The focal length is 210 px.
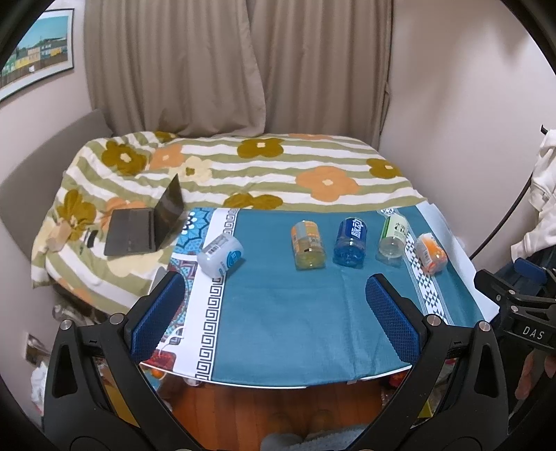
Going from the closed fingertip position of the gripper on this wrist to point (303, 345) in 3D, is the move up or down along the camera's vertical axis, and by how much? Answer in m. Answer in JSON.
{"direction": "down", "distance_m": 0.179}

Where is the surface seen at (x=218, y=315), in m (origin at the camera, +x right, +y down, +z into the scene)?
(-0.102, 0.179, 0.332)

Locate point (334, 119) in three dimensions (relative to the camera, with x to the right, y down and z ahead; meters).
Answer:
(0.428, -0.693, 1.452)

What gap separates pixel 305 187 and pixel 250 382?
0.80 metres

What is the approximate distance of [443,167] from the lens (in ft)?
2.79

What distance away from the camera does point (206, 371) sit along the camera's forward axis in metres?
0.25

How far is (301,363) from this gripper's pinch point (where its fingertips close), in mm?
247

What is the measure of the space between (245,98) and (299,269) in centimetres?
120.0

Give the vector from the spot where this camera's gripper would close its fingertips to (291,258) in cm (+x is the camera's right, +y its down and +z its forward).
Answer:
(3.0, 6.0, 30.1)

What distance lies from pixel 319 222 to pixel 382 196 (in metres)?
0.53

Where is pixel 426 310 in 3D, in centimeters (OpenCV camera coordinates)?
(30.2, 19.8, 32.1)

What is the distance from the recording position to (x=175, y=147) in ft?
3.88

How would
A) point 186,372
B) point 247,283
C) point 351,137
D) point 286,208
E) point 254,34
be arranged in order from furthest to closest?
point 351,137 → point 254,34 → point 286,208 → point 247,283 → point 186,372

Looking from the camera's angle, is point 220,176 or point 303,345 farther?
point 220,176

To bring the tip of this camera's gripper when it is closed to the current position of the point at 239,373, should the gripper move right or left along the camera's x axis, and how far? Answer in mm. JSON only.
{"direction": "left", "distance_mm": 57}

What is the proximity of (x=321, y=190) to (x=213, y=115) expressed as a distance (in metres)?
0.94

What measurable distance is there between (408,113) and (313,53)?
732mm

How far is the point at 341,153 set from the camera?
1182mm

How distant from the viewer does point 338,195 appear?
0.90m

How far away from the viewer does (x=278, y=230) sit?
491mm

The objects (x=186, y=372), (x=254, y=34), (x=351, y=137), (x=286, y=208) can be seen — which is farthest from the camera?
(x=351, y=137)

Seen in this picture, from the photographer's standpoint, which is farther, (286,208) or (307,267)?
(286,208)

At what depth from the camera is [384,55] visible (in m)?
1.06

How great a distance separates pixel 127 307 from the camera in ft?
1.86

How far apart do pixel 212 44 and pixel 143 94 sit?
0.59 meters

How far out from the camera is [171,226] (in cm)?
72.6
